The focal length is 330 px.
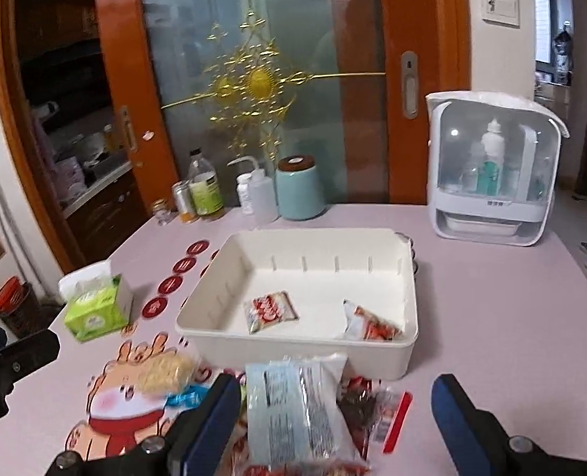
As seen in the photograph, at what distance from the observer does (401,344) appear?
1.066 ft

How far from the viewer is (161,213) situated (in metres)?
0.908

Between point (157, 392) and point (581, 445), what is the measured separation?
0.570m

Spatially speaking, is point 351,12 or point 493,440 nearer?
point 493,440

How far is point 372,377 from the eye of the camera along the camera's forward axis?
375mm

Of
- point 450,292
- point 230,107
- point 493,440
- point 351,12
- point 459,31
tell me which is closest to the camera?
point 493,440

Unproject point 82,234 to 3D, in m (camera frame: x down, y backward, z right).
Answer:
(-0.065, -1.411, -1.073)

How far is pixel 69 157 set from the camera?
1.479 metres

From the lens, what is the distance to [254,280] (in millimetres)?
602

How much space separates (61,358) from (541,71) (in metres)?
4.023

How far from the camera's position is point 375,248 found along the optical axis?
54.3cm

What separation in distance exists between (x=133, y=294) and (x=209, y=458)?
2.139 feet

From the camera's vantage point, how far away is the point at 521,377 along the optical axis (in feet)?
1.074

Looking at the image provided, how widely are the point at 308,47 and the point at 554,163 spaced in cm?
58.2

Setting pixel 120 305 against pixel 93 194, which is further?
pixel 93 194

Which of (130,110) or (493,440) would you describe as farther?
(130,110)

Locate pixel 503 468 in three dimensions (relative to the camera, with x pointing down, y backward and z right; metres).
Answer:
(0.055, -0.052, 0.050)

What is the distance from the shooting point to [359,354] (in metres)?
0.350

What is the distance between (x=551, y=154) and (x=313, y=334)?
1.761 ft

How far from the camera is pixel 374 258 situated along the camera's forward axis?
0.552 metres

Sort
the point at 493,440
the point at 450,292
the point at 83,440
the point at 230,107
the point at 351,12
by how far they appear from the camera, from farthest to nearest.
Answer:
the point at 230,107 > the point at 351,12 > the point at 450,292 > the point at 83,440 > the point at 493,440

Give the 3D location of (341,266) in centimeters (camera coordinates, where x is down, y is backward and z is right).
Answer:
(5.0, -57.7, 8.5)

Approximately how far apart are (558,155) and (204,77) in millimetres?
830
